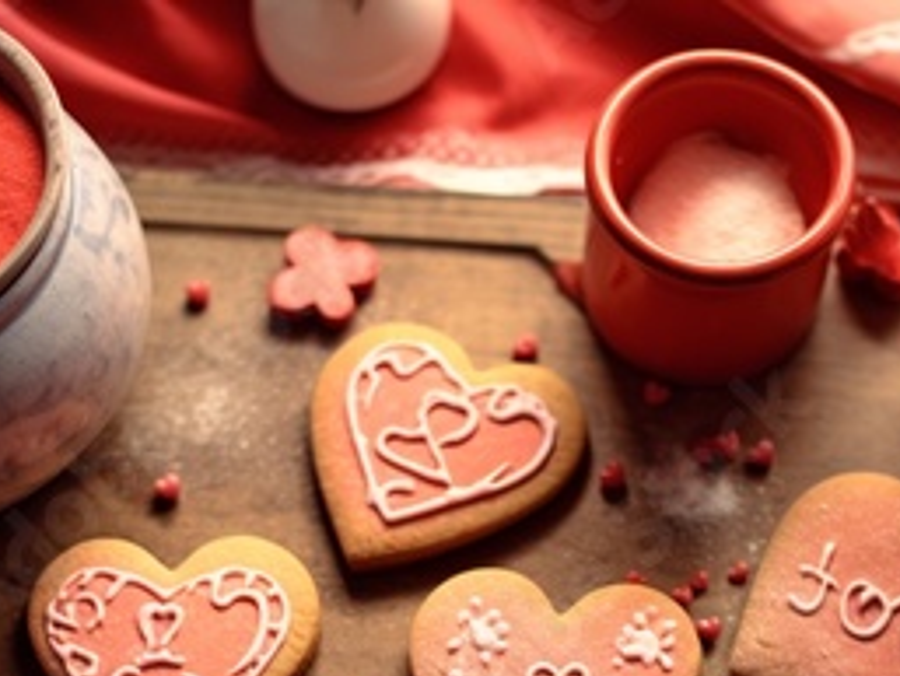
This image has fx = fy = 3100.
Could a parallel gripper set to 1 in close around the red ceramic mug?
No
